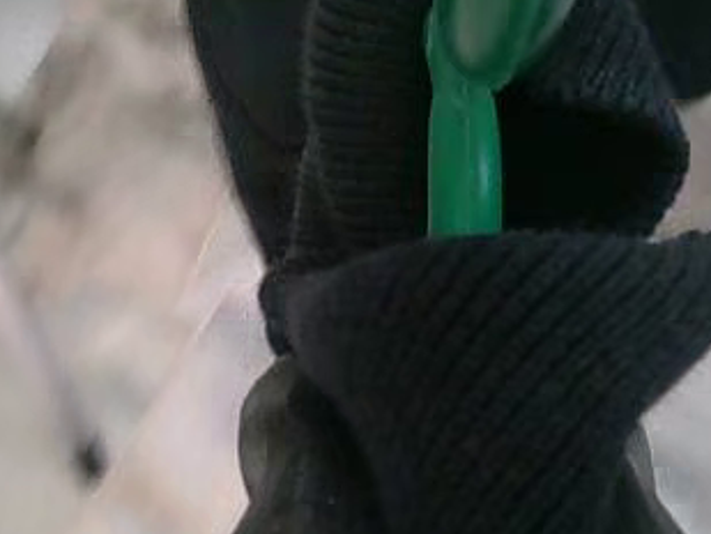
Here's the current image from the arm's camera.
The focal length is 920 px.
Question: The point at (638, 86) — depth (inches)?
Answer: 2.9 inches

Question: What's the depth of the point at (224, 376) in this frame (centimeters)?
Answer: 81.8 centimeters

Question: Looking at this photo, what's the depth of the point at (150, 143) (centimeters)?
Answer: 99.0 centimeters

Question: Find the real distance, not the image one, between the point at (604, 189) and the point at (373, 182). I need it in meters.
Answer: 0.020 meters

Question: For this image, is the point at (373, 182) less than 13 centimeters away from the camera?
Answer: yes

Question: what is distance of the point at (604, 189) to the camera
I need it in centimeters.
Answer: 8.0 centimeters

